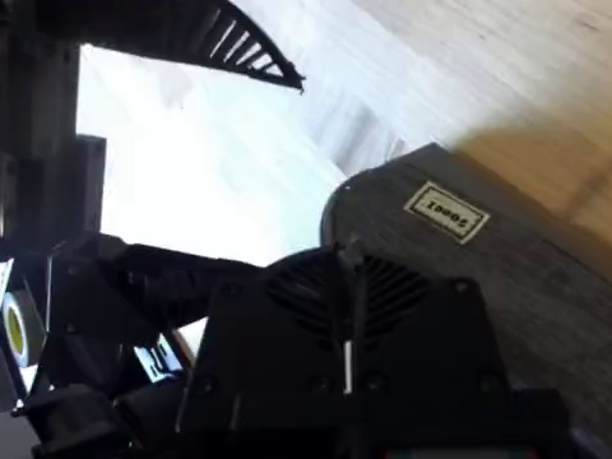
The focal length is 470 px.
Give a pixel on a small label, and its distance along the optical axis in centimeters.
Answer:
[445, 211], 22.1 centimeters

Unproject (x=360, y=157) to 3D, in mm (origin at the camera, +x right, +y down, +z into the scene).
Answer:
(36, -48, 309)

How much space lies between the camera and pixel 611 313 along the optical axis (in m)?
0.193

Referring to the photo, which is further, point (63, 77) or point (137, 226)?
point (137, 226)

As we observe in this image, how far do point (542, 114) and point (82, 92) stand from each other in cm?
55.1

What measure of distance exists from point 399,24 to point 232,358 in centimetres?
23.1

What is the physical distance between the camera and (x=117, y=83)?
1.737 ft

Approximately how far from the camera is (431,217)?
218mm

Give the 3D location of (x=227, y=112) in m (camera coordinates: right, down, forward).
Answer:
(-0.066, -0.099, 0.402)

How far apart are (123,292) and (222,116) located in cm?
21.6

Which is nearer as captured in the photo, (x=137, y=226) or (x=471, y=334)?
(x=471, y=334)

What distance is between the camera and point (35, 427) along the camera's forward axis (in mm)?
386

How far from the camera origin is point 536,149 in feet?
0.752

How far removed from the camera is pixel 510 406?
9.9 cm

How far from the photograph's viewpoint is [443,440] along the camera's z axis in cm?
9.3

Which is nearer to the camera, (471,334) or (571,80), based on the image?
(471,334)

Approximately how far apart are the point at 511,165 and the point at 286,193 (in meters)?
0.176

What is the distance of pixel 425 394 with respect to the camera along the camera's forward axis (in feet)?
0.343
